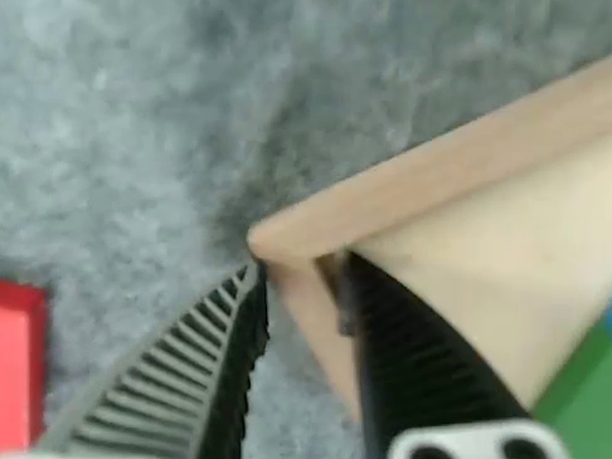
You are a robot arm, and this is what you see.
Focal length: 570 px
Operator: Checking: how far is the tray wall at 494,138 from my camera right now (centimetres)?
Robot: Maybe 10.1 centimetres.
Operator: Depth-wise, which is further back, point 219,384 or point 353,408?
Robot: Probably point 353,408.
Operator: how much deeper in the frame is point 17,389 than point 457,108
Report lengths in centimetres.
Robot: Roughly 2.1 centimetres.
